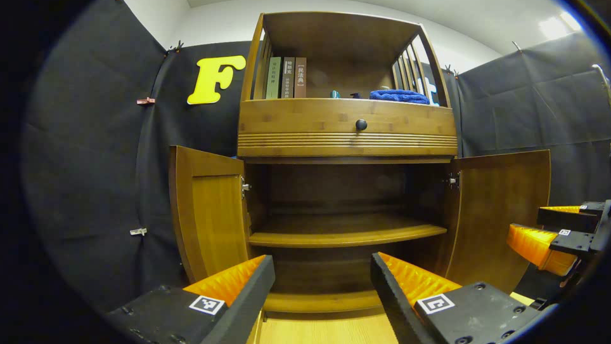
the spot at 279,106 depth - 45 centimeters
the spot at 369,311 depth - 47 centimeters
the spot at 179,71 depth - 84 centimeters
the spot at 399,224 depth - 53 centimeters
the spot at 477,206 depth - 32 centimeters
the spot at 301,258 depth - 80 centimeters
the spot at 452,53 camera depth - 105 centimeters
